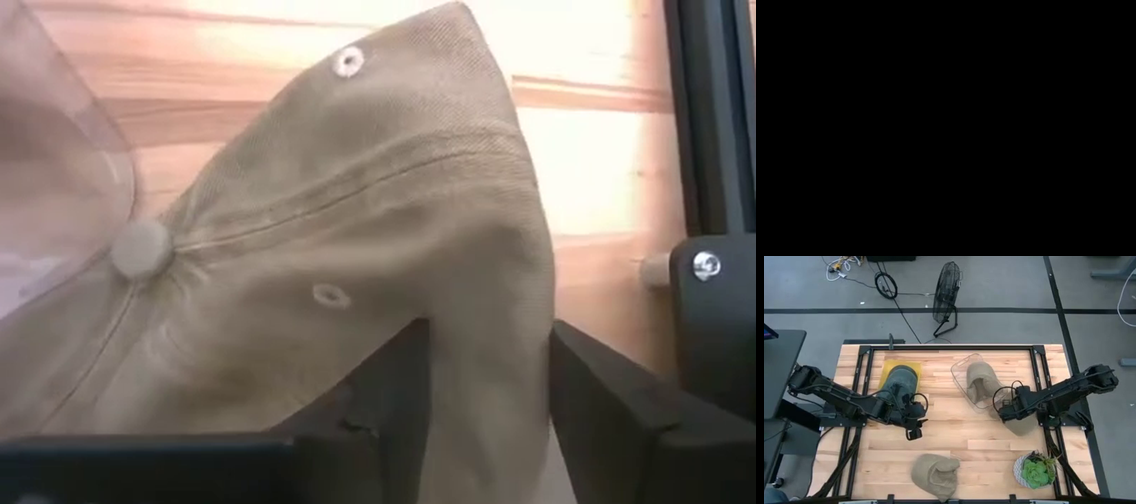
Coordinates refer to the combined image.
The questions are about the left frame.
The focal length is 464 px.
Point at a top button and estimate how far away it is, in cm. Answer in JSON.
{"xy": [140, 247], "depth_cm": 12.0}
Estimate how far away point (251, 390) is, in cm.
11.9
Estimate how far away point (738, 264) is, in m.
0.140
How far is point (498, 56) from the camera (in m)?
0.159
